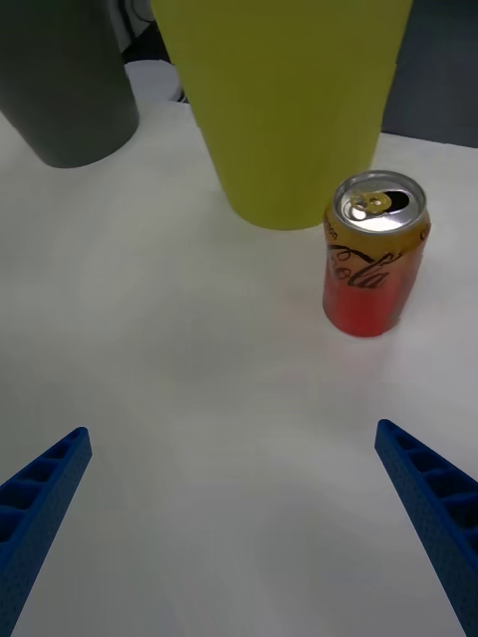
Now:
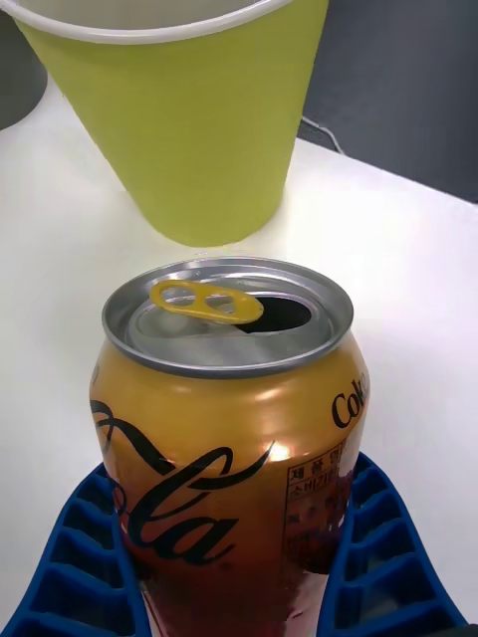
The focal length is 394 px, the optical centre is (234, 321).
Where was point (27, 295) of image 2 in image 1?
[123, 282]
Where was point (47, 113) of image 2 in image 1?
[139, 141]
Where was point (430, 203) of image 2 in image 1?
out of view
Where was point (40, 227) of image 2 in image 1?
[134, 227]
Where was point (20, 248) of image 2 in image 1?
[116, 245]
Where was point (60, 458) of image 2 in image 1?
[159, 429]
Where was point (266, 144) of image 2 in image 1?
[368, 89]
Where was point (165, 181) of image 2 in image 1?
[268, 140]
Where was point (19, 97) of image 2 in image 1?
[117, 127]
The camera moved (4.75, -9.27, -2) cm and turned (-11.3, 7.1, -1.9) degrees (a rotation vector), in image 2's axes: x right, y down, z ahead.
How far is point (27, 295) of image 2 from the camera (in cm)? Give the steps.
In image 1: (123, 282)
Lens distortion: small
With the camera's turn undone = (123, 282) rotated by (11.3, -7.1, 1.9) degrees = (65, 192)
Parallax in y = 192 - 295 = -103 px
Pixels from centre = 192 - 321 = -129 px
Depth = (focal length · move down - pixels from centre · move ahead) / parallax = (394 · (-9.27) - (-129) · (-2)) / (-103) = (-3652.38 - 258) / (-103) = -3910.38 / (-103) = 38.0 cm
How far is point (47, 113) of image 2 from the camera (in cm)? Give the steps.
In image 1: (139, 141)
Lens distortion: small
With the camera's turn undone = (139, 141) rotated by (11.3, -7.1, 1.9) degrees = (78, 21)
Parallax in y = 21 - 113 = -92 px
Pixels from centre = 21 - 321 = -300 px
Depth = (focal length · move down - pixels from centre · move ahead) / parallax = (394 · (-9.27) - (-300) · (-2)) / (-92) = (-3652.38 - 600) / (-92) = -4252.38 / (-92) = 46.2 cm
